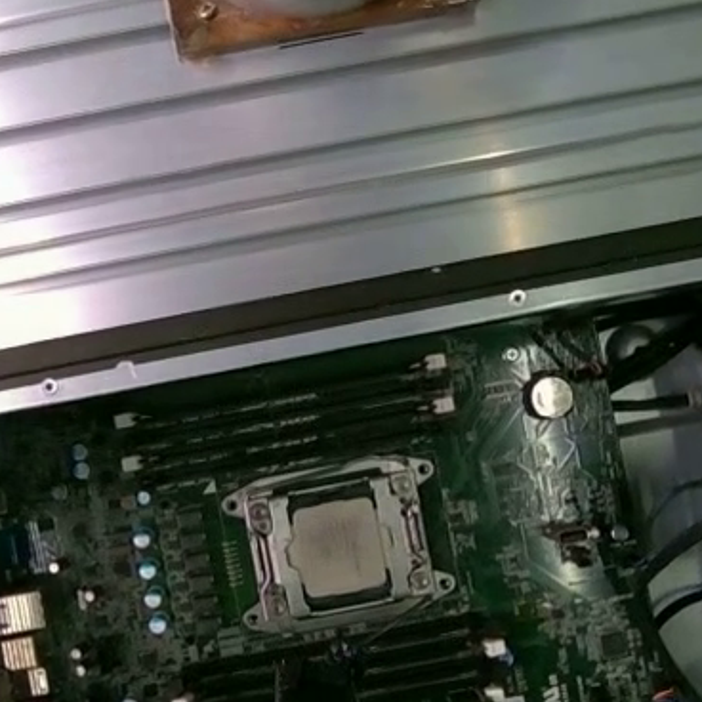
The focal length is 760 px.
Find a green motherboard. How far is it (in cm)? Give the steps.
Position in the image: (380, 500)
Endpoints: (6, 665), (636, 548)
Apparent size = √((636 - 6)² + (665 - 548)²) = 641 px
Physical size ≈ 30.6 cm
Distance from the camera = focal length × physical size / apparent size = 760 × 30.6 / 641 = 36.3 cm
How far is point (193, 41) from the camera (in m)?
0.39
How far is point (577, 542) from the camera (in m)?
0.36
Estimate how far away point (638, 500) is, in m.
0.38
